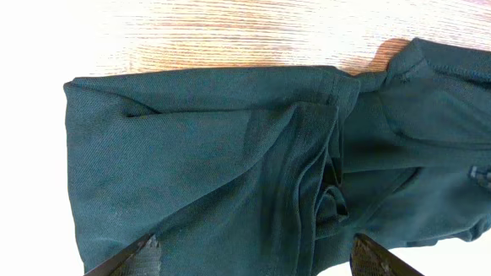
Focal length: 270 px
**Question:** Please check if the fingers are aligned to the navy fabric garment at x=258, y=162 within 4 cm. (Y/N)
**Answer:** Y

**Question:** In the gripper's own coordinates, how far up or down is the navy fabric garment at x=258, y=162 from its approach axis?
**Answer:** 0.8 in down

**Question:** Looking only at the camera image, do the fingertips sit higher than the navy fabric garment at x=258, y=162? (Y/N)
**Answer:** N

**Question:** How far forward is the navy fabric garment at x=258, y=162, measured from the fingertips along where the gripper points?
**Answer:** 3.9 in

